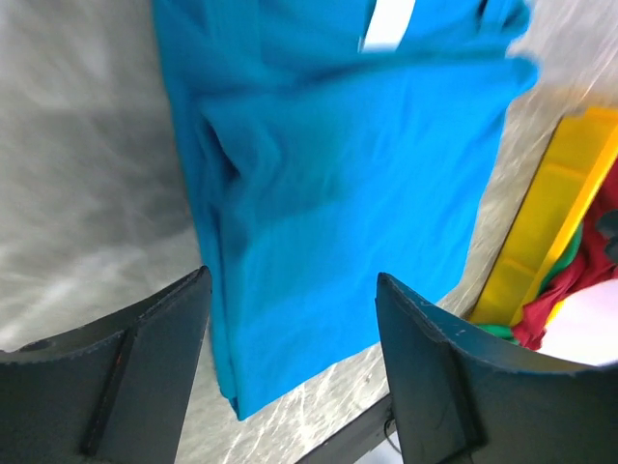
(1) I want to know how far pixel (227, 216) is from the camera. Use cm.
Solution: approx. 15.1 cm
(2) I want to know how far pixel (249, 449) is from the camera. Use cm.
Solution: approx. 31.1 cm
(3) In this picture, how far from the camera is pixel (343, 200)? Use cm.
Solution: approx. 18.4 cm
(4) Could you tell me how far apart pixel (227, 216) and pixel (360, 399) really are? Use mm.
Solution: approx. 343 mm
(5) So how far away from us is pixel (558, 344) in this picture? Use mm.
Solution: approx. 693 mm
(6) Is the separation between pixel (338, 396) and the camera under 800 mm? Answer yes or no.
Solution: yes
